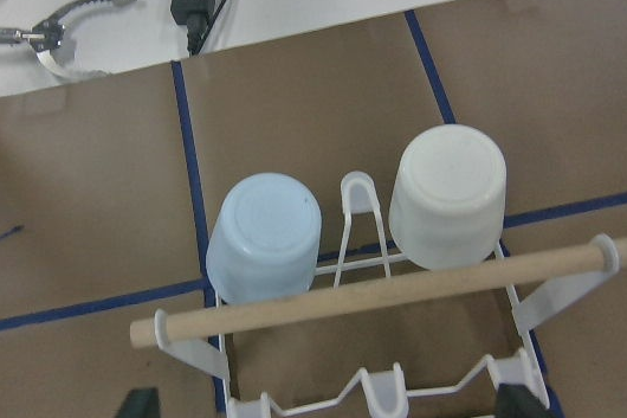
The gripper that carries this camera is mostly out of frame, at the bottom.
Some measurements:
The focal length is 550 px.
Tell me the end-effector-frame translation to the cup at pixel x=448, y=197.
Move 9 centimeters right, 4 centimeters up and 19 centimeters forward.
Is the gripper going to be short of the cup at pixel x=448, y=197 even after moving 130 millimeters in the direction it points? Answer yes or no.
Yes
